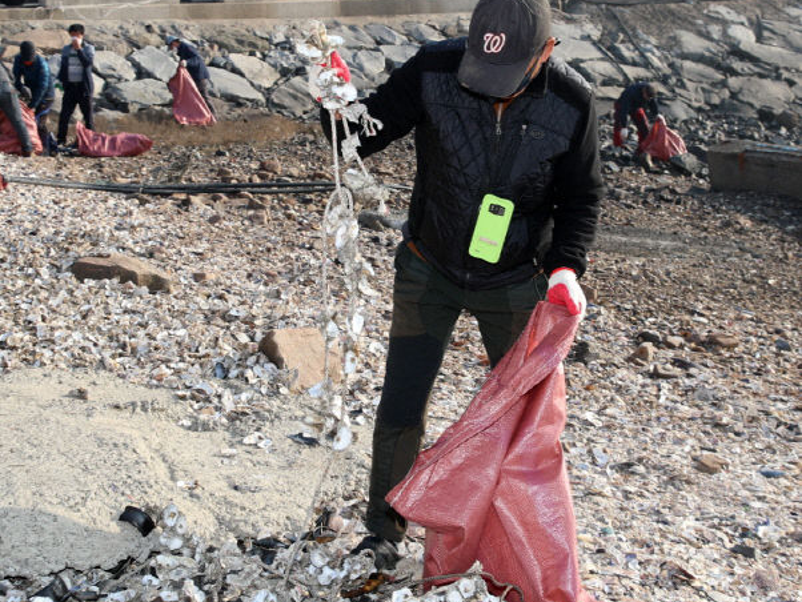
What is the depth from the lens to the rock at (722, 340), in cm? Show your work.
Edges: (705, 339), (739, 342)
Real span parallel to the image plane ≈ 22.7 cm
Span in the image = √((739 - 705)² + (342 - 339)²) = 34 px
Focal length ≈ 970 px
Depth = focal length · real span / span in the image = 970 · 22.7 / 34 = 647.6 cm
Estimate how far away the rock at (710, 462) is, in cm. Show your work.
Edges: (692, 457), (727, 466)
Real span parallel to the image plane ≈ 16.7 cm
Span in the image = √((727 - 692)² + (466 - 457)²) = 36 px
Depth = focal length · real span / span in the image = 970 · 16.7 / 36 = 450.0 cm
